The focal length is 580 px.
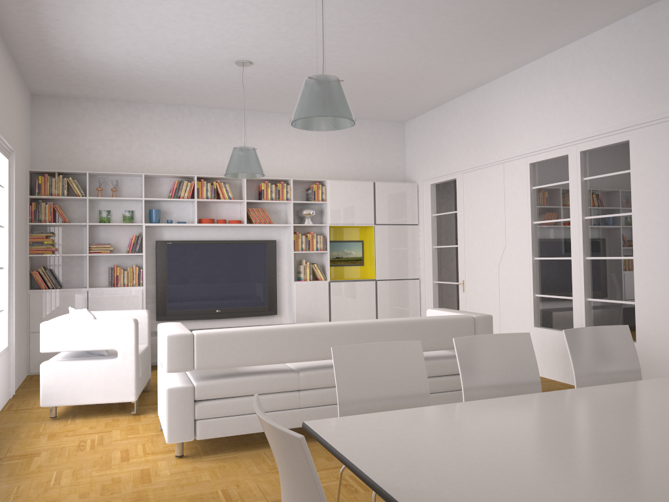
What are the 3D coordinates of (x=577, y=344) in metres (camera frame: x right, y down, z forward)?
(1.34, 0.59, 3.20)

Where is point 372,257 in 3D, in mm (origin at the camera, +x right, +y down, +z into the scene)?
(575, 276, 8711)

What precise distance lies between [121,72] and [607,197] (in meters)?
5.38

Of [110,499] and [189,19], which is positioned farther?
[189,19]

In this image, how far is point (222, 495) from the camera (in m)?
3.31

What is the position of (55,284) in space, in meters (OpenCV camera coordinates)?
(-3.43, 0.56, 7.14)

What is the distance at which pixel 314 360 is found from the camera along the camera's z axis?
13.9 feet

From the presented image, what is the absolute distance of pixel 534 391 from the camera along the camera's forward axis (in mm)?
3008

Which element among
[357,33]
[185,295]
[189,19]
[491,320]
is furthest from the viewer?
[185,295]

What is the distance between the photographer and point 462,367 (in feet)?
9.50

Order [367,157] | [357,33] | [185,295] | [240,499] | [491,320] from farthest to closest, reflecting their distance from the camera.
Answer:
1. [367,157]
2. [185,295]
3. [357,33]
4. [491,320]
5. [240,499]

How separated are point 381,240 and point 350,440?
266 inches

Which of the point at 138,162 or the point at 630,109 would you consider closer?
the point at 630,109

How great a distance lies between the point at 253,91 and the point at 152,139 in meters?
1.62

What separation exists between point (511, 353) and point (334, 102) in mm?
1897

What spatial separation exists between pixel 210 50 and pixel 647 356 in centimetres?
509

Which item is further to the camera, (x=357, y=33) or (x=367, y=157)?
(x=367, y=157)

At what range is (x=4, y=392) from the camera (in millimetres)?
5509

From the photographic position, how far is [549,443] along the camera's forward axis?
190cm

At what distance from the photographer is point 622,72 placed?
5.34m

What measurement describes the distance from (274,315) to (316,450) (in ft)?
14.4

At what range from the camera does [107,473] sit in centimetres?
368

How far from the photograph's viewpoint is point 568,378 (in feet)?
19.7
